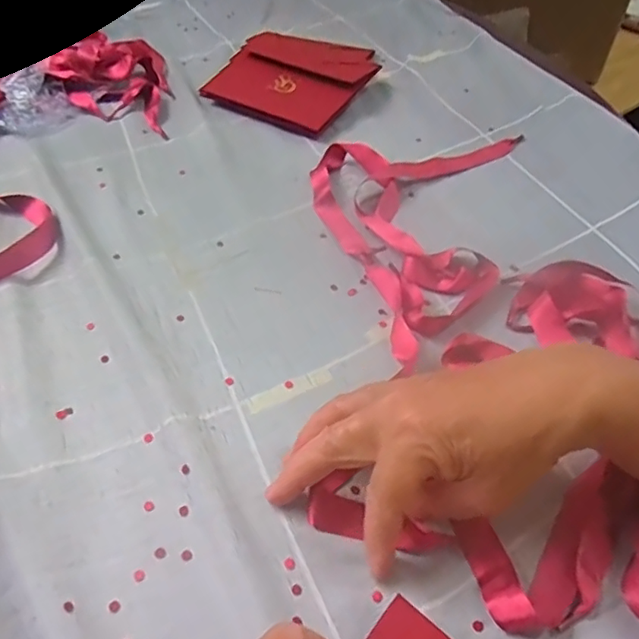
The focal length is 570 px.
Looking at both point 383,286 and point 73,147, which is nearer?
point 383,286

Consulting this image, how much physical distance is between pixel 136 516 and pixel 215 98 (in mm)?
453

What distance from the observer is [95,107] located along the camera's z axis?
59.3 cm

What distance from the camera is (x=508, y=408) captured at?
0.260 metres

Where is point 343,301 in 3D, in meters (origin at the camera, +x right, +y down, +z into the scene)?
(0.018, -0.013, 0.422)

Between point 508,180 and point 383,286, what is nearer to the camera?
point 383,286

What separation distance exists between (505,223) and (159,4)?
0.607 meters

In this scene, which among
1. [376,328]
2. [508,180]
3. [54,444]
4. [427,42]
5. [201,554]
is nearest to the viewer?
[201,554]

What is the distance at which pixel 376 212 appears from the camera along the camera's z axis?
490 millimetres

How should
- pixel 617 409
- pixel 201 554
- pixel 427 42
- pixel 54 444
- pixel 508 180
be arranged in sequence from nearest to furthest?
1. pixel 617 409
2. pixel 201 554
3. pixel 54 444
4. pixel 508 180
5. pixel 427 42

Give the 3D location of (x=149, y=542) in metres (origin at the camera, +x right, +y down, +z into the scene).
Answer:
(-0.089, 0.117, 0.302)

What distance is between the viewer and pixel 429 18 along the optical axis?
0.774 metres

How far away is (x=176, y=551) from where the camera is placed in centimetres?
29.9

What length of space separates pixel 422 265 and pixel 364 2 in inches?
21.65

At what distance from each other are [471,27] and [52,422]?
711mm

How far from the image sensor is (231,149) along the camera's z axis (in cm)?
55.0

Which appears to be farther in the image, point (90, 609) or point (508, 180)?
point (508, 180)

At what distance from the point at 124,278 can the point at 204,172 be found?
0.149 m

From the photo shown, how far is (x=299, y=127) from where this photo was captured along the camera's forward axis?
0.569 metres

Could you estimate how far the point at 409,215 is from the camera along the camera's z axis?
50.2 cm

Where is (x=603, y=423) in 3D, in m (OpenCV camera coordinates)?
(0.126, 0.046, 0.255)

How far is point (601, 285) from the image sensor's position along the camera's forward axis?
411 millimetres

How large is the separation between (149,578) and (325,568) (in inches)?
3.50
